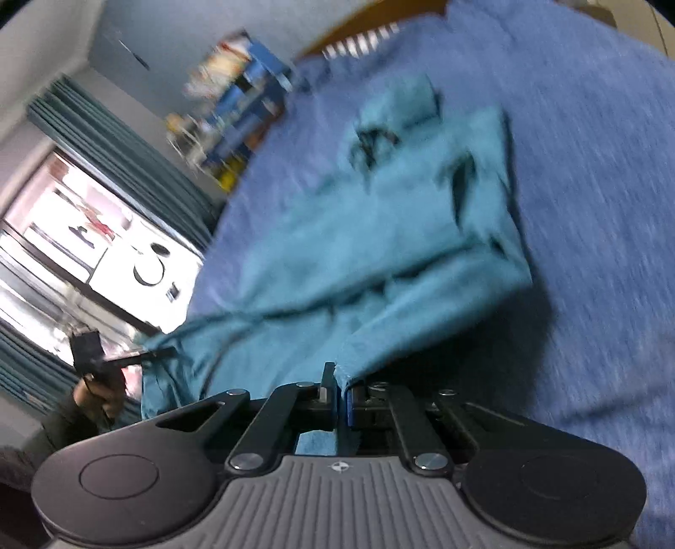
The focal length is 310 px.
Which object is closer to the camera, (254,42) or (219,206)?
(254,42)

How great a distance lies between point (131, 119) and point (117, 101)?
1.125 ft

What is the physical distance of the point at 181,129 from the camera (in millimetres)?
2723

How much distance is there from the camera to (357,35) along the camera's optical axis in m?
1.680

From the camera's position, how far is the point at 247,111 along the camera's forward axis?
1995 millimetres

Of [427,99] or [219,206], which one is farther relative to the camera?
[219,206]

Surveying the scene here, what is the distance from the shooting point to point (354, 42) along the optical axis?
1.736 meters

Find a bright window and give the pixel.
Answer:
[85,253]

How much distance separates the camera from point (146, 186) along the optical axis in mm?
2707

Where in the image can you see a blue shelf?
(240, 101)

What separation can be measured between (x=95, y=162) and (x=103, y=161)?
93 millimetres

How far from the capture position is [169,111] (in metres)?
2.692

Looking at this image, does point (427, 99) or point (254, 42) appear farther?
point (254, 42)

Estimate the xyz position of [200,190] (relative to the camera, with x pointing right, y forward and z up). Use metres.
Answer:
(-1.640, 3.253, 1.275)

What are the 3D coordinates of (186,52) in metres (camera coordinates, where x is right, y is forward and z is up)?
(-1.451, 2.010, 2.310)

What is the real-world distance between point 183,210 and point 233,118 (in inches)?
54.91

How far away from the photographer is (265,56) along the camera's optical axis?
197.1 centimetres

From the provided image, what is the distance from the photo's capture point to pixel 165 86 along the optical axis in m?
2.377

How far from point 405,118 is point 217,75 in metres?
2.347
